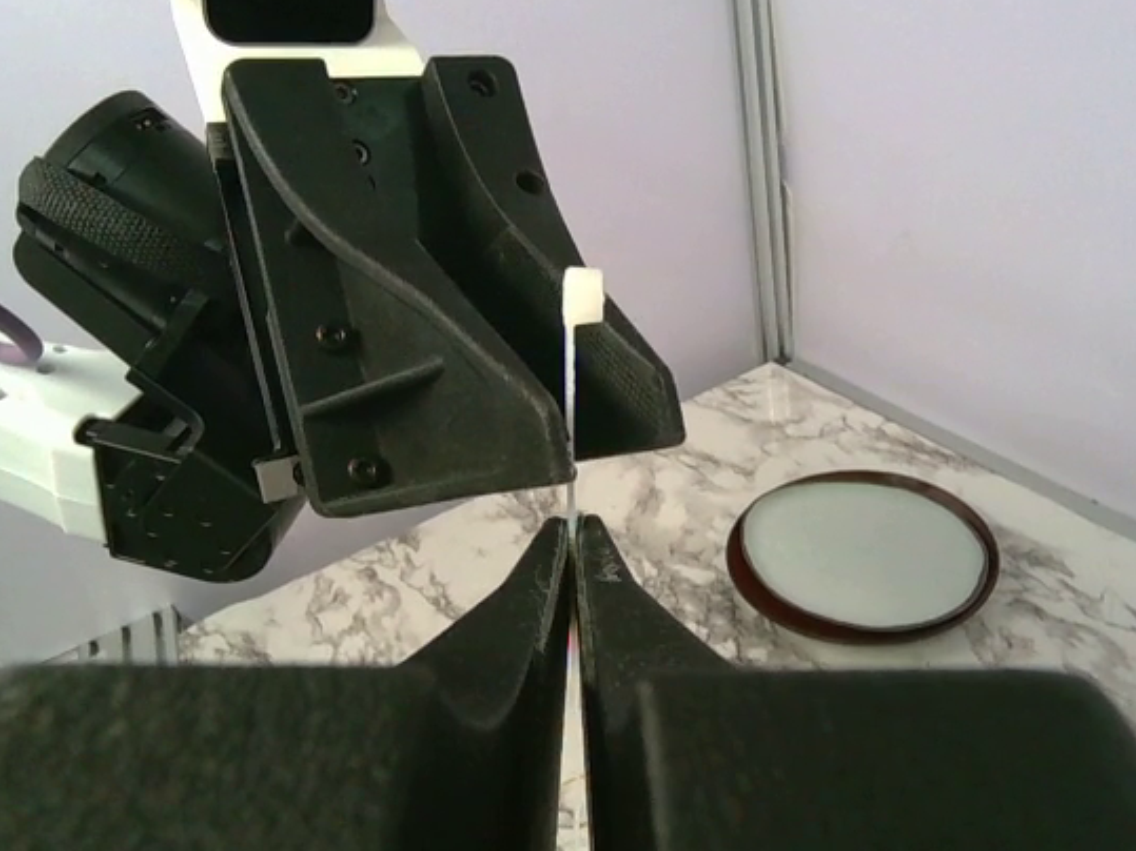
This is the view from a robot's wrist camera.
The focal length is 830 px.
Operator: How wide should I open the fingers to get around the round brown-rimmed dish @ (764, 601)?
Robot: 8.0 inches
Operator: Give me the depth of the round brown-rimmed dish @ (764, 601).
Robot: 24.6 inches
